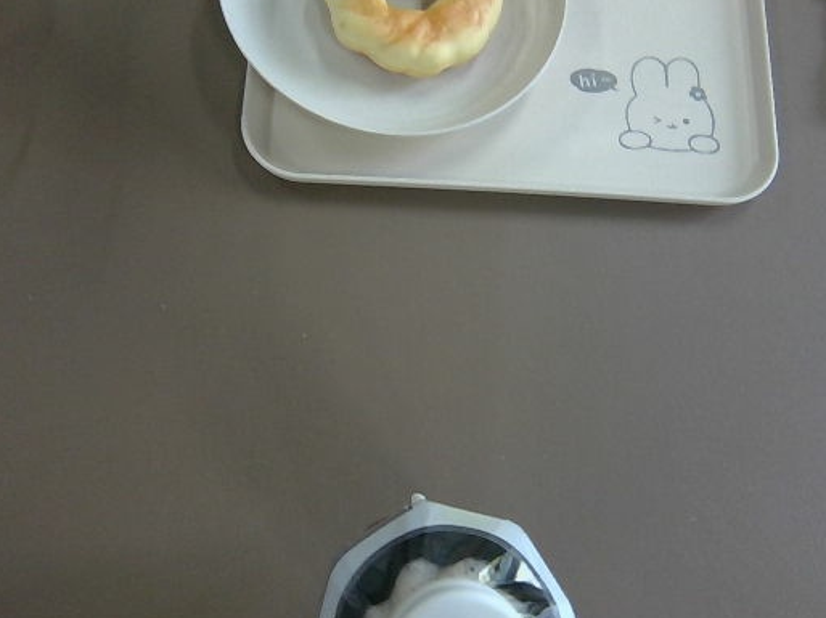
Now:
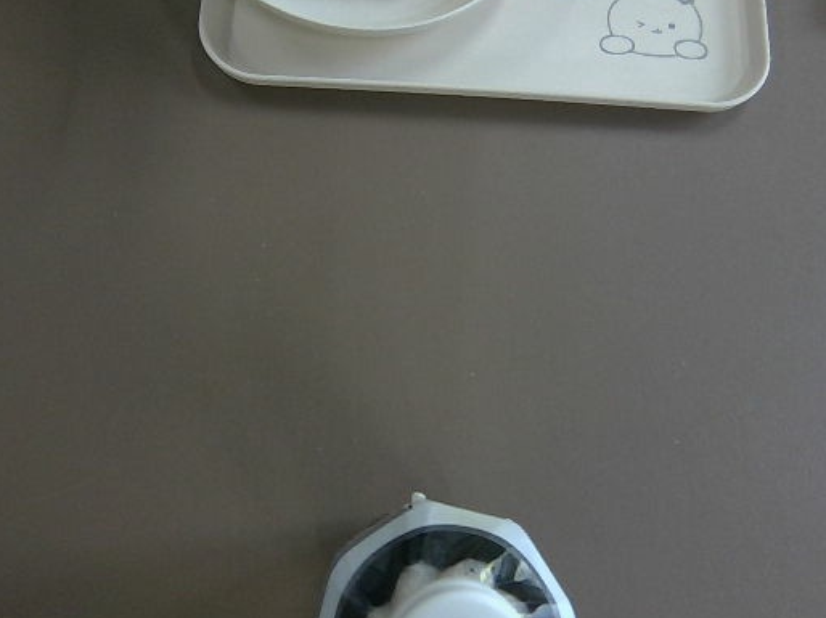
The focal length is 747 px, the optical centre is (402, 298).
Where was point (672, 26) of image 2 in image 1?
[686, 121]
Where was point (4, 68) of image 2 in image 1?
[52, 165]
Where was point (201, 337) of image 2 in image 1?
[249, 429]
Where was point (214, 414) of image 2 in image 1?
[263, 504]
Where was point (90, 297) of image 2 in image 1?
[142, 391]
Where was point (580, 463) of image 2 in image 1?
[608, 546]
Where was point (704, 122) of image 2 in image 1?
[717, 214]
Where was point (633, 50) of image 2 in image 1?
[651, 145]
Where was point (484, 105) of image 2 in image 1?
[511, 200]
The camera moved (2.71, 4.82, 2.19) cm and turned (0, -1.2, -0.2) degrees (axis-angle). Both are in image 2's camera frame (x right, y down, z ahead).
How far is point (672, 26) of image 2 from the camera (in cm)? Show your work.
In image 1: (686, 121)
Lens distortion: small
With the camera's turn undone = (686, 121) rotated by (0, 1.2, 0.2) degrees = (705, 121)
Disparity in y = 121 − 26 = 95 px
Pixels from centre = 121 − 298 = -177 px
Depth = (focal length × move down − pixels from centre × move ahead) / disparity = (747 × 4.82 − (-177) × 2.19) / 95 = (3600.54 − (-387.63)) / 95 = 3988.17 / 95 = 42.0 cm
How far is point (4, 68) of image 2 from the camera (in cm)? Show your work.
In image 1: (52, 165)
Lens distortion: small
With the camera's turn undone = (52, 165) rotated by (0, 1.2, 0.2) degrees = (71, 165)
Disparity in y = 165 − 68 = 97 px
Pixels from centre = 165 − 298 = -133 px
Depth = (focal length × move down − pixels from centre × move ahead) / disparity = (747 × 4.82 − (-133) × 2.19) / 97 = (3600.54 − (-291.27)) / 97 = 3891.81 / 97 = 40.1 cm
